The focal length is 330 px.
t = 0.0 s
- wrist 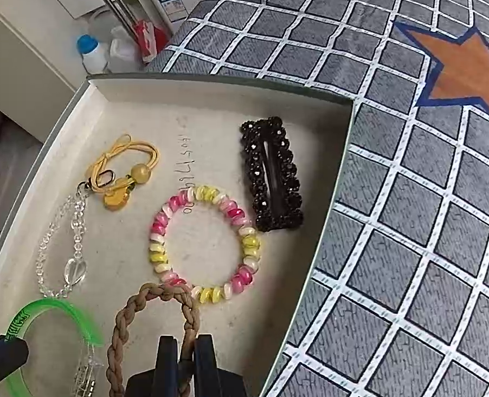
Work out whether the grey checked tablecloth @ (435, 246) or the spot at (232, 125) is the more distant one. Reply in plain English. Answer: The spot at (232, 125) is the more distant one.
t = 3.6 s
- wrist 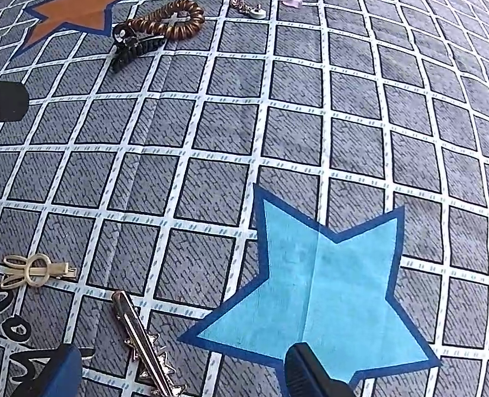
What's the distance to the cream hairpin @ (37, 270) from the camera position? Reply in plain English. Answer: Roughly 16.0 centimeters.
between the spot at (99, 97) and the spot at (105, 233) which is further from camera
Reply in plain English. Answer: The spot at (99, 97) lies farther out.
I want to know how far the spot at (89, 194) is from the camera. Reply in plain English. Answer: Around 18.2 centimeters.
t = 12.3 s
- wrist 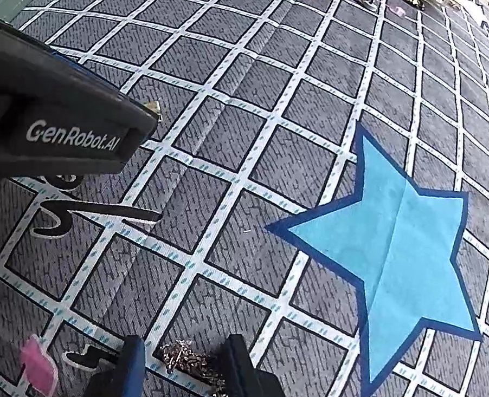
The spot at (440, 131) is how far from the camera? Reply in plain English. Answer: Estimated at 20.0 centimeters.
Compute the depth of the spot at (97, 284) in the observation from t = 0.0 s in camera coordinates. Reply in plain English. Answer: Approximately 20.1 centimeters.
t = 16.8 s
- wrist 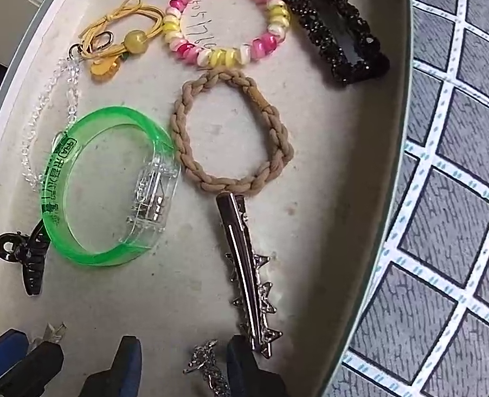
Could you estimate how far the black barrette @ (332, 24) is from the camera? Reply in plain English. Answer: 13.6 centimeters.
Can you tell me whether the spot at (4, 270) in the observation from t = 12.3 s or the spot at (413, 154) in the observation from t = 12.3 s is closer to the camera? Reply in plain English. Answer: It's the spot at (4, 270) in the observation from t = 12.3 s.
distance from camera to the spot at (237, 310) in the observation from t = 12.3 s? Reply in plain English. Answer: Somewhere near 13.0 centimeters.
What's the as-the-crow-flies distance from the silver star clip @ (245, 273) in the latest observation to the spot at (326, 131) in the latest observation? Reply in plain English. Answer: Close to 6.6 centimeters.
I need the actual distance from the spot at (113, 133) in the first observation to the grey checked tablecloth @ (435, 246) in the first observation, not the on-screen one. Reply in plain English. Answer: roughly 24.8 centimeters
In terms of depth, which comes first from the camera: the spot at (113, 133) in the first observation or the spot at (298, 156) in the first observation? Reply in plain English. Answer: The closer one is the spot at (298, 156) in the first observation.
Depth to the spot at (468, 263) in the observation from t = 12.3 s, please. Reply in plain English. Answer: It's roughly 16.1 centimeters from the lens.
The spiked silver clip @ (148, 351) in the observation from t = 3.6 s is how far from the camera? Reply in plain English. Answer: That's 14.1 centimeters.
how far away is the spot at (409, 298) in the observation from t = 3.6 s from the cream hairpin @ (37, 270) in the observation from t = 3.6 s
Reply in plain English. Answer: Around 20.9 centimeters, point to point.
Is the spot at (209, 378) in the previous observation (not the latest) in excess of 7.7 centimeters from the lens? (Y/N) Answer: Y
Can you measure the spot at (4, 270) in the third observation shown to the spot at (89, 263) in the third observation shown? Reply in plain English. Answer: Looks like 4.3 centimeters.
